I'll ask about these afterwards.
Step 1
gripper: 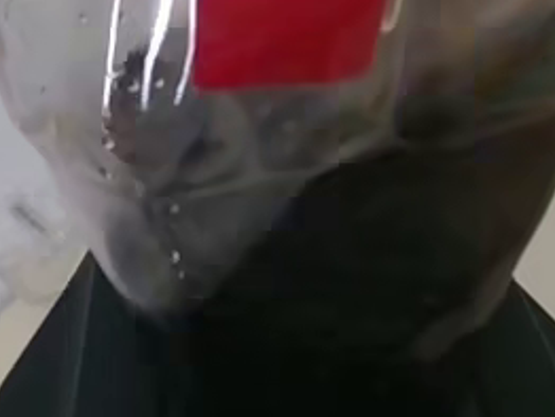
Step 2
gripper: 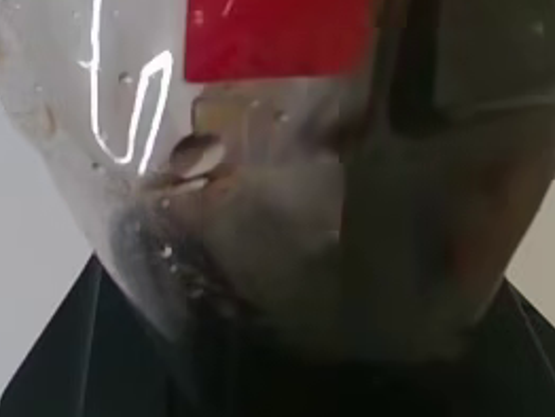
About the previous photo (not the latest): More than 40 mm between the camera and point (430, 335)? Yes
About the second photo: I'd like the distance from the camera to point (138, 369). 66 mm or so.
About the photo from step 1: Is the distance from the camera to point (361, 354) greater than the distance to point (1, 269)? No
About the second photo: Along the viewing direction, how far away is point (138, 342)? I'd estimate 68 mm.
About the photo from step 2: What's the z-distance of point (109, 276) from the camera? Its depth is about 73 mm.
